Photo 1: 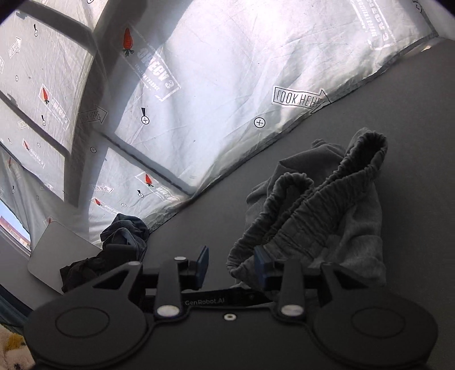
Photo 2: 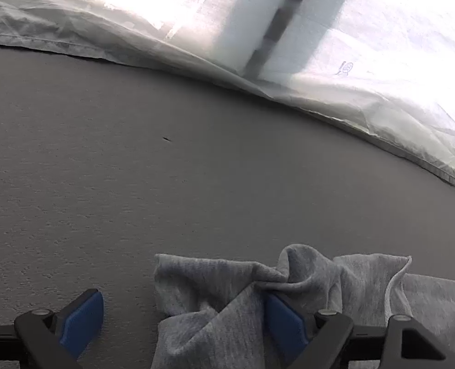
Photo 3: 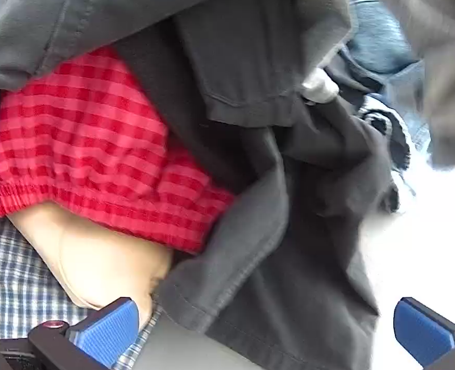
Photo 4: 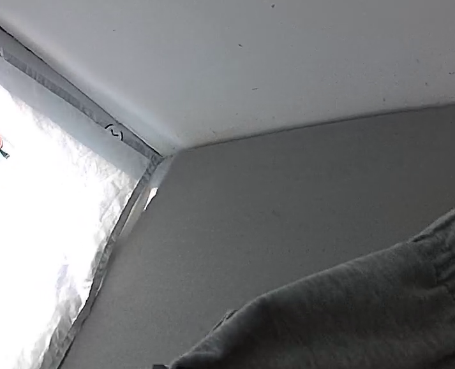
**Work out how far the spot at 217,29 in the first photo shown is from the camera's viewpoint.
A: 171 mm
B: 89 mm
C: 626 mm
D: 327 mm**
D: 327 mm

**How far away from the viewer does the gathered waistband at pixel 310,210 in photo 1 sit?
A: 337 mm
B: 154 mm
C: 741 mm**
B: 154 mm

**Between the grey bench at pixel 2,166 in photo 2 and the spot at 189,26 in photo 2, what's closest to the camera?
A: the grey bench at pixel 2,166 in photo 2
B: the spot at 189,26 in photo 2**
A: the grey bench at pixel 2,166 in photo 2

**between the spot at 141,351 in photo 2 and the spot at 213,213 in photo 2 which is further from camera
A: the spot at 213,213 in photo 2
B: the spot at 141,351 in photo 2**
A: the spot at 213,213 in photo 2

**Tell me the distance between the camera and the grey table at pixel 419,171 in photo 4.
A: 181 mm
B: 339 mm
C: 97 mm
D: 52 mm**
B: 339 mm

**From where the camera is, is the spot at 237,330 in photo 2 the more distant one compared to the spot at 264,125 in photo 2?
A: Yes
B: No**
B: No

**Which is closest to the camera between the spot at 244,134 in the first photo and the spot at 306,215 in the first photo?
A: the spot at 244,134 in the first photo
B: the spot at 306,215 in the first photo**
B: the spot at 306,215 in the first photo

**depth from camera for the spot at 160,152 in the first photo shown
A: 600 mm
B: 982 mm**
A: 600 mm

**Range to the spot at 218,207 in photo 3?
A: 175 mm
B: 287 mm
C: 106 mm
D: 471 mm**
B: 287 mm

